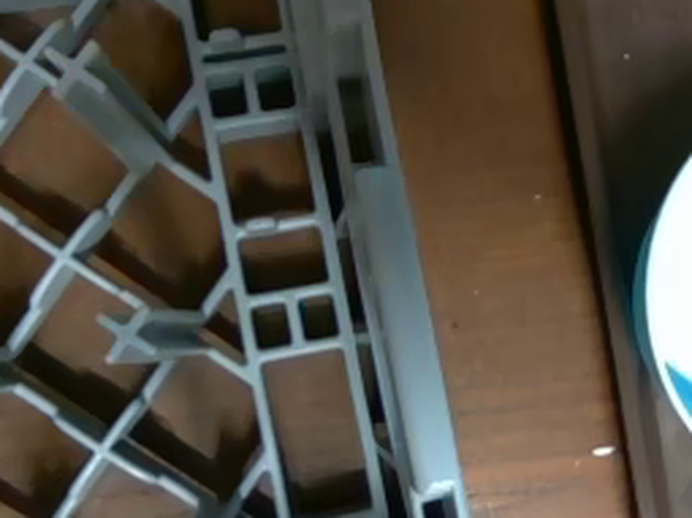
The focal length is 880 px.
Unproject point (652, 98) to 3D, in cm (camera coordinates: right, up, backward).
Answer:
(9.9, 5.2, -27.8)

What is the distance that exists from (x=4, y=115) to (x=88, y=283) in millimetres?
51

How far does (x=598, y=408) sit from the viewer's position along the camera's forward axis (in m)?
0.27

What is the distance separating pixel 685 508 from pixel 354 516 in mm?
107

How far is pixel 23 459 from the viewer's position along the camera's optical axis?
0.27 m

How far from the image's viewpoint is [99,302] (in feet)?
0.89

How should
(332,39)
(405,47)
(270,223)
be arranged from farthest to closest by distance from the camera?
1. (405,47)
2. (270,223)
3. (332,39)

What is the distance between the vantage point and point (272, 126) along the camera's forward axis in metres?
0.27

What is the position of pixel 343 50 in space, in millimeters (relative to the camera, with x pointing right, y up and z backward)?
(0, 42, -184)

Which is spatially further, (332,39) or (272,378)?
(272,378)

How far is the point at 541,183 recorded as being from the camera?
276mm

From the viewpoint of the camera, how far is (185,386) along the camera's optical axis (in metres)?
0.27

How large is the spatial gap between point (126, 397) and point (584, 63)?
0.570 ft

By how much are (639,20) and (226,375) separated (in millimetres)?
171

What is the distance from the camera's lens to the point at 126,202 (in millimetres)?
264

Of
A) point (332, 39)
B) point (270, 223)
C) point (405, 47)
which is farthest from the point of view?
point (405, 47)

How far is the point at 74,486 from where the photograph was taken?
0.809 feet

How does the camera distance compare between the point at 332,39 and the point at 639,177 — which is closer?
the point at 332,39

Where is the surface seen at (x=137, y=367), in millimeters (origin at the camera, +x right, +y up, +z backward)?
(-61, -33, -269)

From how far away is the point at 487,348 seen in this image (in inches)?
10.68

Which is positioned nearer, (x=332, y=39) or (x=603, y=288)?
(x=332, y=39)

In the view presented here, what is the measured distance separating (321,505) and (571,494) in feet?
0.26

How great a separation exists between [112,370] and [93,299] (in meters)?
0.02
